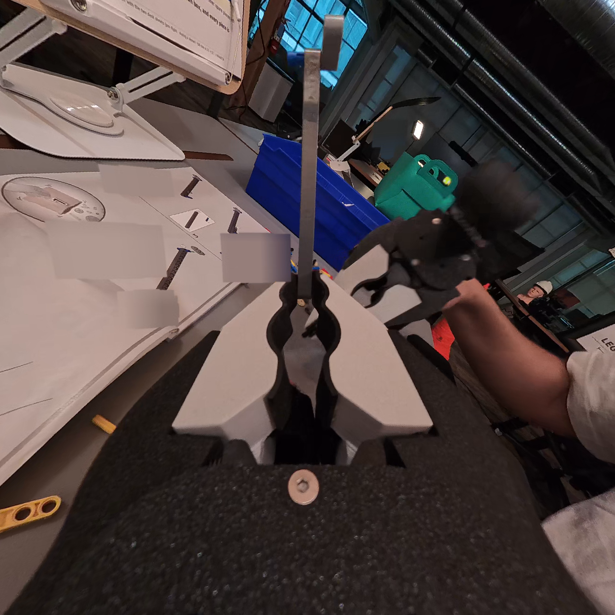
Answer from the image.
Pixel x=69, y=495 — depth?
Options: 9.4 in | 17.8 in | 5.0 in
5.0 in
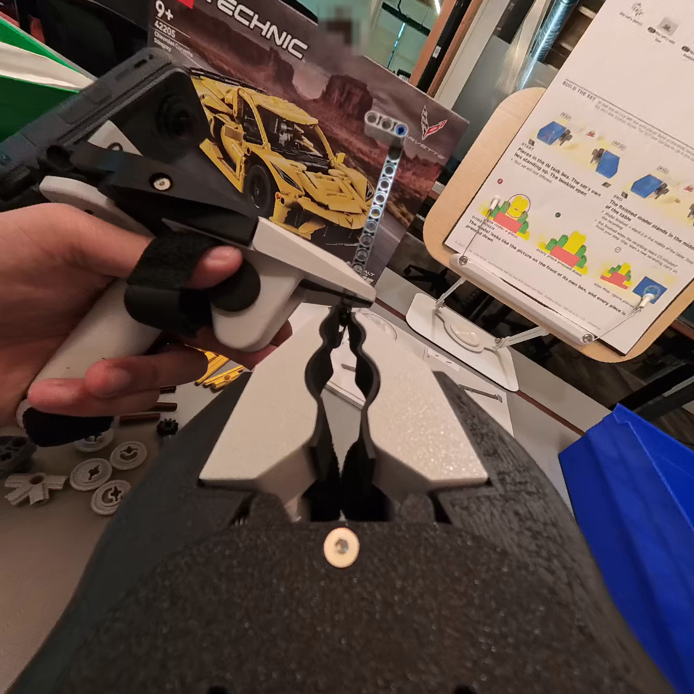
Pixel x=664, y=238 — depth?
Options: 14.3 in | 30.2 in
14.3 in
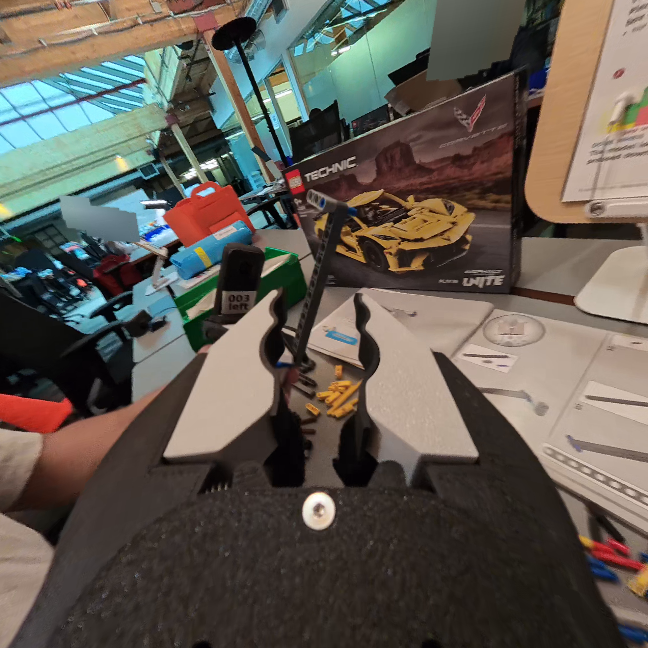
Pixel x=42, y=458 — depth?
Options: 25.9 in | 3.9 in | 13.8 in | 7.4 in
13.8 in
